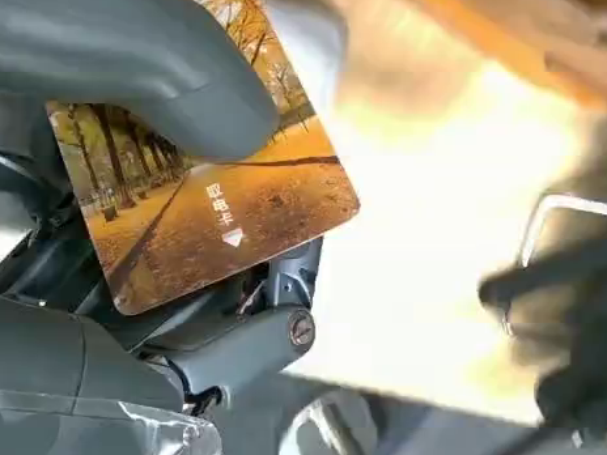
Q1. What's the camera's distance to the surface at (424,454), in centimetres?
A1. Around 191.5 centimetres

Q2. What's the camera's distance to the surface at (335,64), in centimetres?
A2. Around 20.3 centimetres

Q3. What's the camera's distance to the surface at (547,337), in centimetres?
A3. Around 35.3 centimetres

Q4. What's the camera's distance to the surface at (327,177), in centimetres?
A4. Around 12.2 centimetres

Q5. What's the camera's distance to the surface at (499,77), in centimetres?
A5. Around 23.8 centimetres

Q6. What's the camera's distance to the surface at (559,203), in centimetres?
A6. Around 29.2 centimetres

